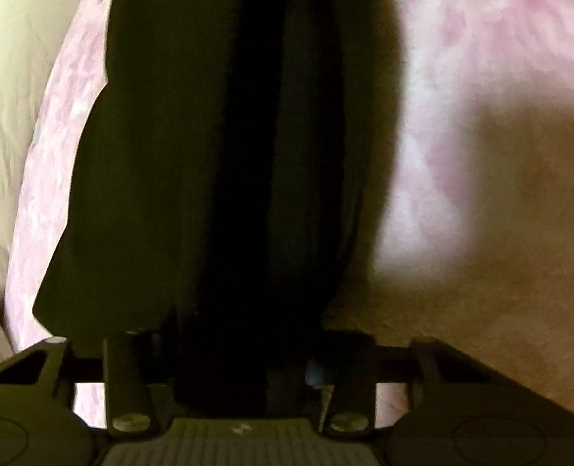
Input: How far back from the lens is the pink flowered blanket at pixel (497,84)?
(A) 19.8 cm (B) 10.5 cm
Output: (B) 10.5 cm
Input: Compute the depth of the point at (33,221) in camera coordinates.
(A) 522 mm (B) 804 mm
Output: (A) 522 mm
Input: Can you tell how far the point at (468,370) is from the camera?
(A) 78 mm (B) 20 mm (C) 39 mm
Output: (A) 78 mm
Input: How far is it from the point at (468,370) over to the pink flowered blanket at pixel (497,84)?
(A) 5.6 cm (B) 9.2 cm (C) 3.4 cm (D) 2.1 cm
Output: (B) 9.2 cm
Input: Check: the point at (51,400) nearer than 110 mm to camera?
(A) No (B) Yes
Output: (B) Yes
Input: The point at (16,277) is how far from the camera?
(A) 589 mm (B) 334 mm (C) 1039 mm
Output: (A) 589 mm
